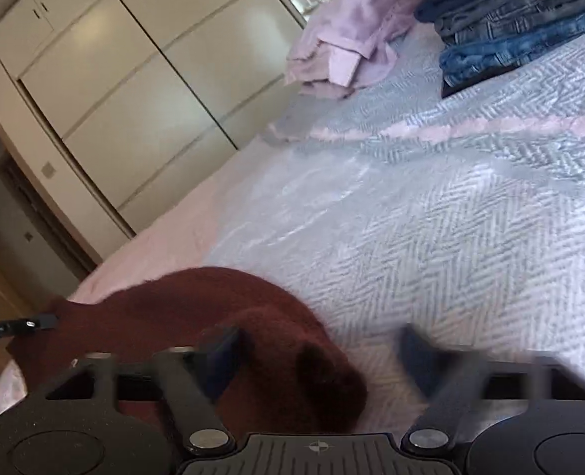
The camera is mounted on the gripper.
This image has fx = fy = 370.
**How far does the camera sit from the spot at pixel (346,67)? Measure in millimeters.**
Roughly 738 millimeters from the viewpoint.

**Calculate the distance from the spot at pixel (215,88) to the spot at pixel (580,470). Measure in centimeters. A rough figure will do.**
Somewhere around 245 centimeters.

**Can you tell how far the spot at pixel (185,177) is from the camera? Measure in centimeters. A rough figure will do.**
About 235 centimeters.

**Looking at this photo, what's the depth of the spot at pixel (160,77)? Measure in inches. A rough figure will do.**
84 inches.

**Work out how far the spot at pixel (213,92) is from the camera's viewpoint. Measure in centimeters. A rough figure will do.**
Close to 222 centimeters.

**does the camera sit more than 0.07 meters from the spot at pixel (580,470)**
No.

